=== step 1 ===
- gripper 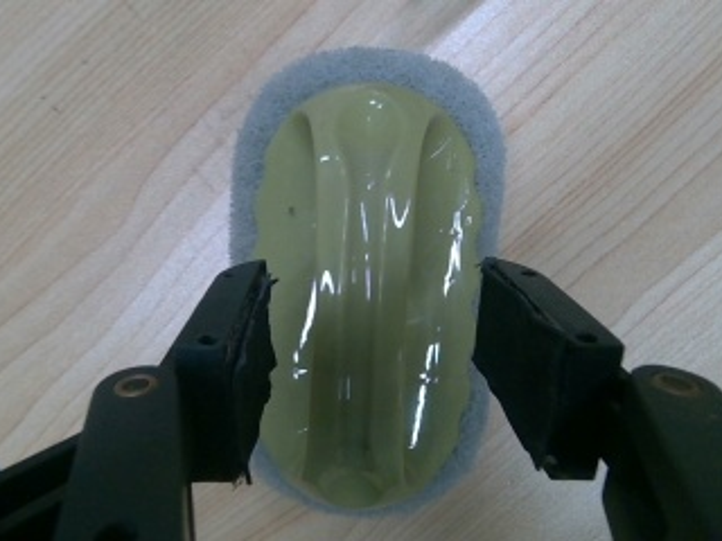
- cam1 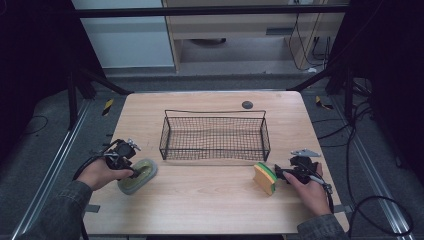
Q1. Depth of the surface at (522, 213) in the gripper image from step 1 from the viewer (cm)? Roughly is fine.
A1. 16 cm

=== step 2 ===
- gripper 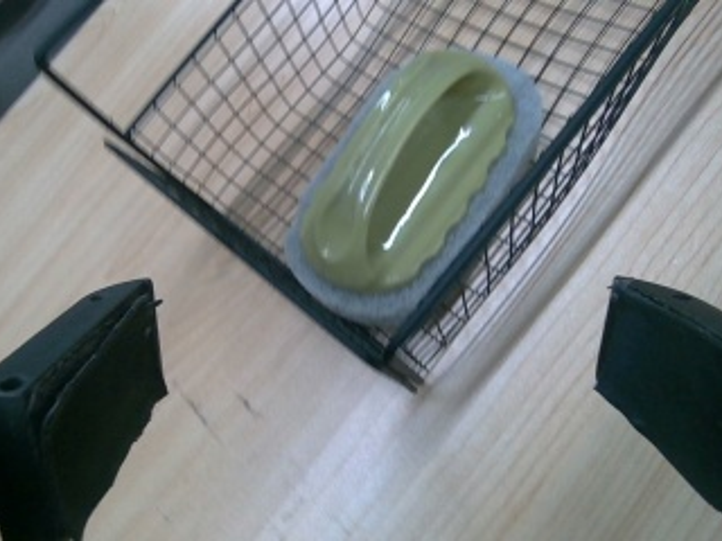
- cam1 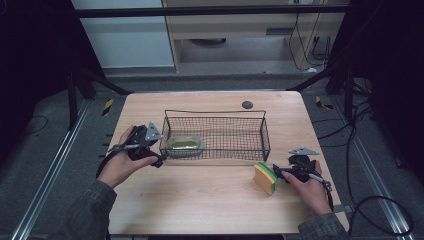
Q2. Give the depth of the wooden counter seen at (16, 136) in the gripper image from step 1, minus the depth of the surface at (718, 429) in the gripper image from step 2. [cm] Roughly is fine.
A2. 9 cm

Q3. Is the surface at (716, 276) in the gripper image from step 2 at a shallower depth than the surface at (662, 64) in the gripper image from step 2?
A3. Yep

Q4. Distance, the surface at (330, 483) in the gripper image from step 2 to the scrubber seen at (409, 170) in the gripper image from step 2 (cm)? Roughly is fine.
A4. 13 cm

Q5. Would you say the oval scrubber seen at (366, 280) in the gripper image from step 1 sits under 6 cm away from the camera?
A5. Nope

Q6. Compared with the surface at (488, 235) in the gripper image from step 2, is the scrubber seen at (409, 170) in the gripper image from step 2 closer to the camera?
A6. Nope

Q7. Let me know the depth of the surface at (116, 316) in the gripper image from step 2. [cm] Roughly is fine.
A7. 8 cm

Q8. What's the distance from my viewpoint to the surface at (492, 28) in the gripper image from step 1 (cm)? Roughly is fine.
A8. 16 cm

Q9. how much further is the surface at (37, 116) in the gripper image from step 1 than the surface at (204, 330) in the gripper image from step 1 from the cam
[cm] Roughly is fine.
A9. 8 cm

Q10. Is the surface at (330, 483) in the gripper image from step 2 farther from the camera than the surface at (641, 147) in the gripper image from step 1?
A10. Yep

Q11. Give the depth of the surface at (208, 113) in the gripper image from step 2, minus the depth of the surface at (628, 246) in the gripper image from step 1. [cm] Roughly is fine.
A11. 13 cm

